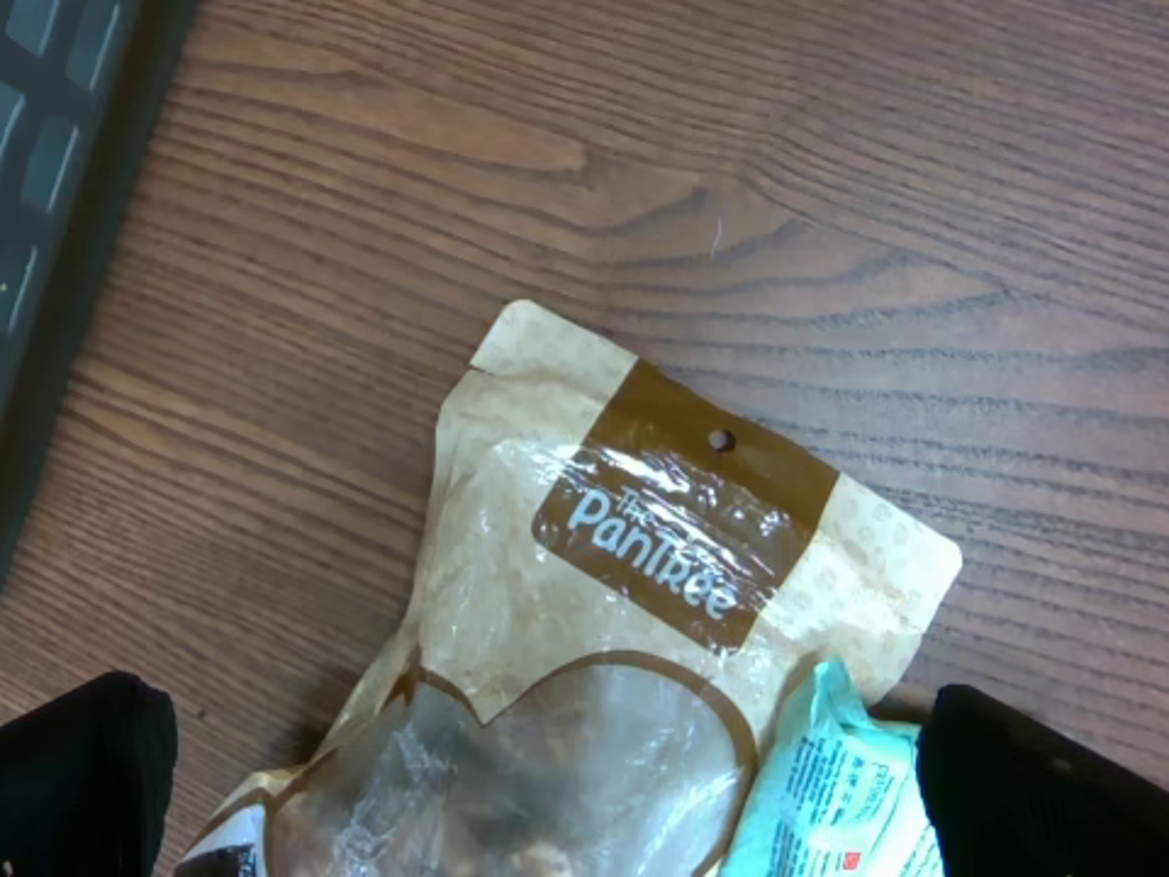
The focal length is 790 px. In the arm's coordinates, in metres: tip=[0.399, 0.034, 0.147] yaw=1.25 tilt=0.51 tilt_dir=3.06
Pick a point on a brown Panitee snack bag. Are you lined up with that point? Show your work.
Brown Panitee snack bag: at (663, 561)
Where the gripper would land: (593, 579)
Gap right in the image ≈ 0.019 m
Gap up in the image ≈ 0.005 m
Image right, in the arm's axes = (cos(yaw), sin(yaw)) = (cos(1.25), sin(1.25)) = (0.315, 0.949)
Image up, in the arm's axes = (-sin(yaw), cos(yaw)) = (-0.949, 0.315)
Move = gap right × image right + gap up × image up = 0.019 × (0.315, 0.949) + 0.005 × (-0.949, 0.315) = (0.001, 0.020) m
New position = tip + move = (0.399, 0.034) + (0.001, 0.020) = (0.400, 0.054) m
Distance to move = √(0.001² + 0.020²) = 0.02002 m
Lined up (within 0.02 m)? 0.02002 ≥ 0.02, so no
